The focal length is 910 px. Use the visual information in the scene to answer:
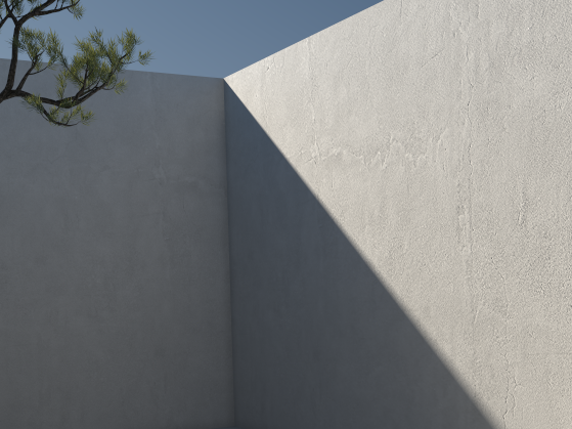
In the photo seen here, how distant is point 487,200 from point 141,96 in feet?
10.4

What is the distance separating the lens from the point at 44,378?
20.9 ft

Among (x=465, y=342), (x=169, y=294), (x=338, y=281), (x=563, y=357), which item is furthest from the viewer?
(x=169, y=294)

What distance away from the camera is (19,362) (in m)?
6.28

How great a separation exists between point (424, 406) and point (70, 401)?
8.95 ft

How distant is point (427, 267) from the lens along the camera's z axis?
5.13m

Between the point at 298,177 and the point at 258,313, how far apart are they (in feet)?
3.71

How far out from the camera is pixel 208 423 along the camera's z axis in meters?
6.98

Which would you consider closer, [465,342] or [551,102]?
[551,102]

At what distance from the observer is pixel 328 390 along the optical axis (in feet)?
19.5

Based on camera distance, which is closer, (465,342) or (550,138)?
(550,138)

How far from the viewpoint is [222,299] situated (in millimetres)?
7142

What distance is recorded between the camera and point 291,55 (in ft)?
21.1

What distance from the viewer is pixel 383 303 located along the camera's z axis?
5463mm

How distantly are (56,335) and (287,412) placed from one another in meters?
1.76

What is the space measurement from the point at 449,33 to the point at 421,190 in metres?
0.85

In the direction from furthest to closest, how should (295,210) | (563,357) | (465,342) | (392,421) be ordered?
(295,210), (392,421), (465,342), (563,357)

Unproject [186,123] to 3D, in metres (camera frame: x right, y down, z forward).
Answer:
(-0.77, -0.70, 7.12)

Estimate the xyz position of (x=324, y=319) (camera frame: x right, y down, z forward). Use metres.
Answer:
(0.26, 0.70, 6.00)

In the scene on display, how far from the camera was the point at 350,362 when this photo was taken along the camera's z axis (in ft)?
18.8

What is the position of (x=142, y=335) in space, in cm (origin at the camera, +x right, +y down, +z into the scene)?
(-109, 91, 677)

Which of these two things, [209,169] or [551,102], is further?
[209,169]

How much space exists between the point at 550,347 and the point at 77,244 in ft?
11.8
